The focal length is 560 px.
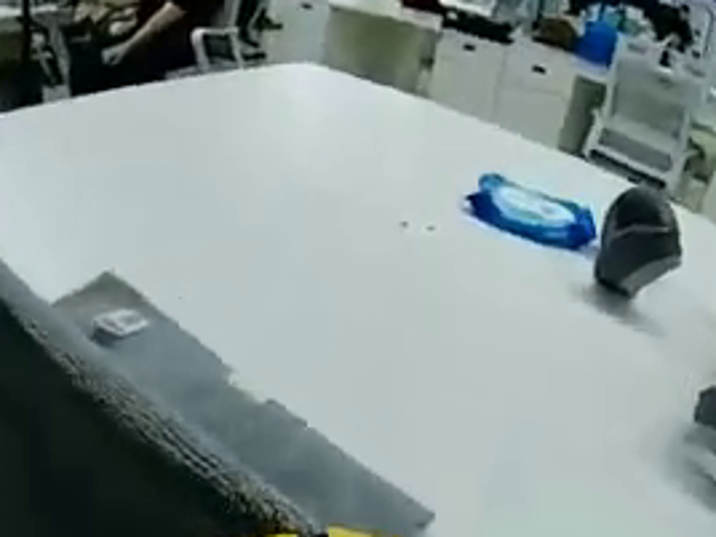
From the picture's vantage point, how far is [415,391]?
1.418 feet

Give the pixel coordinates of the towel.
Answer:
(54, 394)

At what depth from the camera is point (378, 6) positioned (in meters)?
3.42

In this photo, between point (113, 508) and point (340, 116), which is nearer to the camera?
point (113, 508)

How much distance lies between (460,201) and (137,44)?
1910mm

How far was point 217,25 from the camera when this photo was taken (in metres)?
2.29

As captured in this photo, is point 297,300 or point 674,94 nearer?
point 297,300

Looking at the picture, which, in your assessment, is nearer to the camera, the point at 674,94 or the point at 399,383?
the point at 399,383

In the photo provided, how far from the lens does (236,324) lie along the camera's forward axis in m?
0.46

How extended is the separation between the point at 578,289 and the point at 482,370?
225 millimetres

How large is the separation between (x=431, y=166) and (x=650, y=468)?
589mm

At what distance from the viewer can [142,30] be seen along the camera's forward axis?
2117mm

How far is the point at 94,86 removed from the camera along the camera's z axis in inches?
83.79

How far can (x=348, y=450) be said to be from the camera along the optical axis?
368mm

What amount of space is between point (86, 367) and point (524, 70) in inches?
114.08

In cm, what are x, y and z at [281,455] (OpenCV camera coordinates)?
(-4.8, 12.2, 35.2)

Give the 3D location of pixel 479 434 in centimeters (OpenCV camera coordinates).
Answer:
(9.2, 12.2, 40.3)

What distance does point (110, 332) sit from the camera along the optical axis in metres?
0.42
